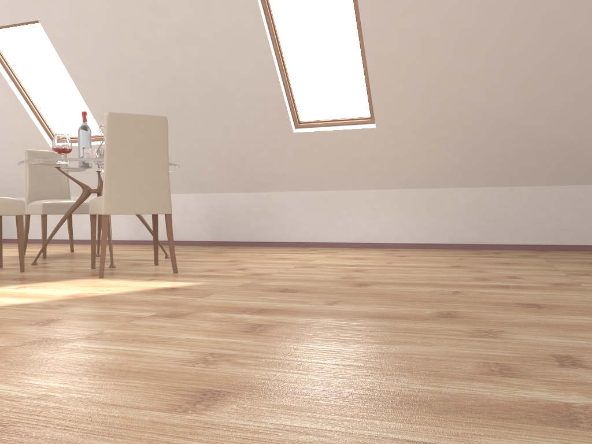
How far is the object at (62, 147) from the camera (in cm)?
364.3
